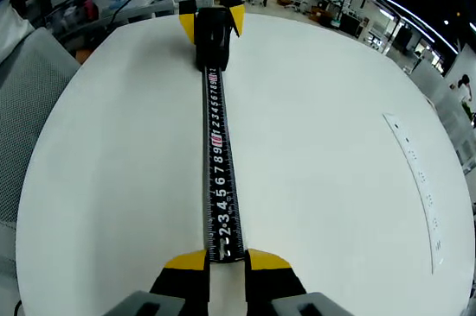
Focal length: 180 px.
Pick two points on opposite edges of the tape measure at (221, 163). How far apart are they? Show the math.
Real size ≈ 2.4 cm
Endpoints: (204, 165), (233, 163)
Size in the image = √((233 - 204)² + (165 - 163)²) = 29 px
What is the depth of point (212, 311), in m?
0.10
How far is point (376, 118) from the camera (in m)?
0.23
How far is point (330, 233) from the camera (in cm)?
13.9
